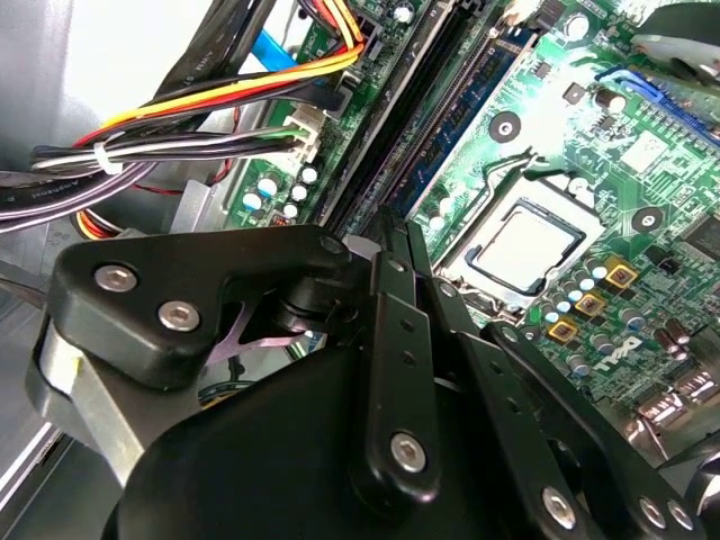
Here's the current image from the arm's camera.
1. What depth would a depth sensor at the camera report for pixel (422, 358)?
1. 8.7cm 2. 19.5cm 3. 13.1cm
1.
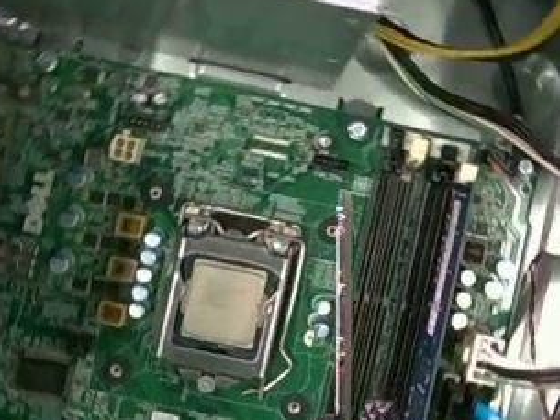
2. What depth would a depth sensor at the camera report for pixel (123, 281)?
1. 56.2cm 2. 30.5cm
2.
